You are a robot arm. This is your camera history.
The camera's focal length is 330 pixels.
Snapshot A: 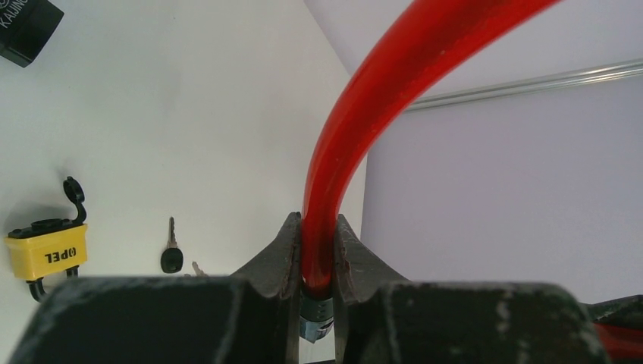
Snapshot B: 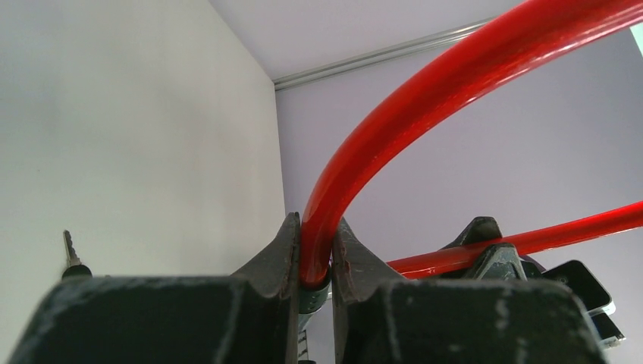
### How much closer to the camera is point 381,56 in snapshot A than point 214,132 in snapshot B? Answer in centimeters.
55.0 centimeters

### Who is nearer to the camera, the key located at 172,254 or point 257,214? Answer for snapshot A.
The key located at 172,254

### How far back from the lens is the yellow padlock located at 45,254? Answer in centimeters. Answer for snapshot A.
24.8 centimeters

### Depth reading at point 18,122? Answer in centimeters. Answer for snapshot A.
26.0 centimeters

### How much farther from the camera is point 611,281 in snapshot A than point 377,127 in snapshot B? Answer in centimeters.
57.5 centimeters

